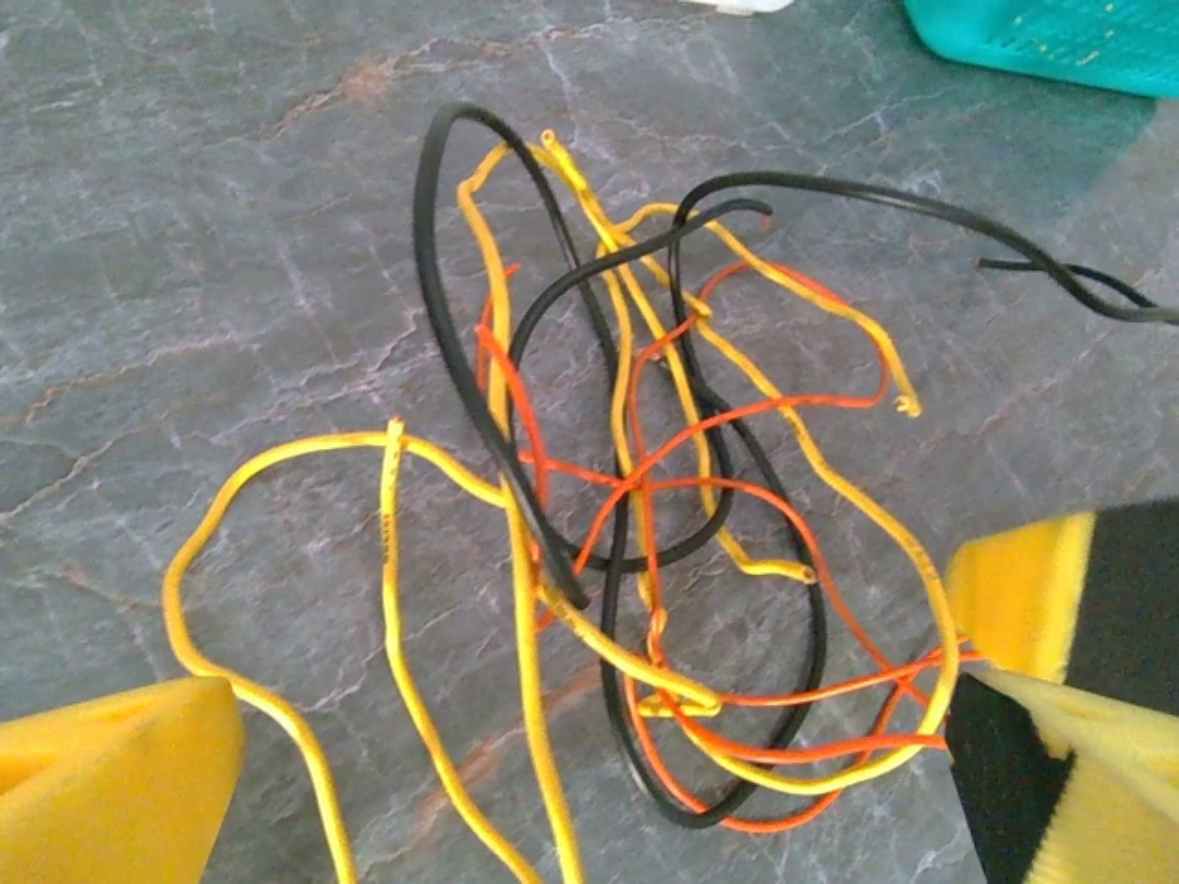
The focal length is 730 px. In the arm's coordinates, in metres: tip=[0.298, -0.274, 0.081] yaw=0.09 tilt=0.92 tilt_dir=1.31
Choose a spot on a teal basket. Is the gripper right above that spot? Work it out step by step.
Teal basket: at (1119, 45)
Where the gripper would land: (461, 725)
Offset right in the picture ≈ 0.260 m
Offset up in the picture ≈ 0.272 m
Picture right, in the arm's axes = (cos(yaw), sin(yaw)) = (cos(0.09), sin(0.09)) = (0.996, 0.090)
Picture up, in the arm's axes = (-sin(yaw), cos(yaw)) = (-0.090, 0.996)
Move = offset right × picture right + offset up × picture up = 0.260 × (0.996, 0.090) + 0.272 × (-0.090, 0.996) = (0.234, 0.294) m
Goal = tip + move = (0.298, -0.274) + (0.234, 0.294) = (0.532, 0.020) m
Length of the move = √(0.234² + 0.294²) = 0.376 m
Lined up (within 0.02 m)? 0.376 ≥ 0.02, so no
